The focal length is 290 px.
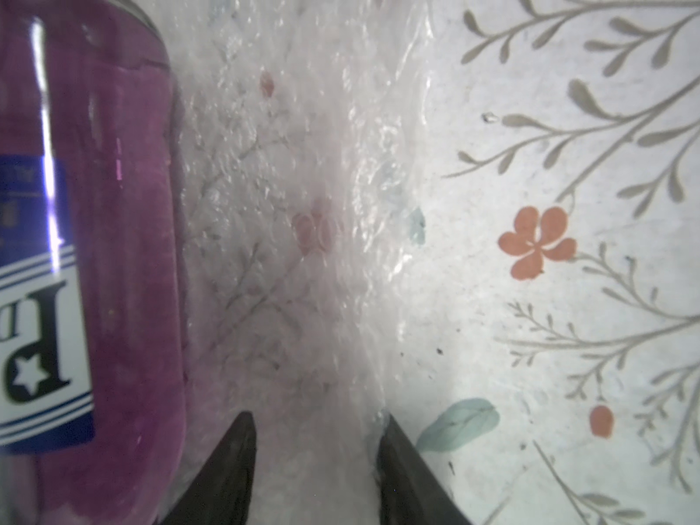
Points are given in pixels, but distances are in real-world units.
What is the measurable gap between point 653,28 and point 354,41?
75 millimetres

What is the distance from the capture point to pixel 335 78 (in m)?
0.093

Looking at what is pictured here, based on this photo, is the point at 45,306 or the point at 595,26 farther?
the point at 595,26

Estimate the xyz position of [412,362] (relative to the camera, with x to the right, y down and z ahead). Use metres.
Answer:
(0.019, 0.030, 0.098)

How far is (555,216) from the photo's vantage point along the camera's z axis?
0.297 feet

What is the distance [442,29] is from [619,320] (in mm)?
92

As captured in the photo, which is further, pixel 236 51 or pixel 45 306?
pixel 236 51

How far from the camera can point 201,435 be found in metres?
0.105

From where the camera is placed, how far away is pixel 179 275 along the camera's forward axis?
0.099 metres

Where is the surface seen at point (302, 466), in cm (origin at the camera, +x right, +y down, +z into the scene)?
(-1.7, 6.4, 9.8)

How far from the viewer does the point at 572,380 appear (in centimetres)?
9.3

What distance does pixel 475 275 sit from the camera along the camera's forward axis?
9.4 cm

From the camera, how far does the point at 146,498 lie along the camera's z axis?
0.258 feet

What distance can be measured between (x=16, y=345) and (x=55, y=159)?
4.3 cm

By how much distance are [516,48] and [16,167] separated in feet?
0.435

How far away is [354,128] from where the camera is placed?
9.4 cm
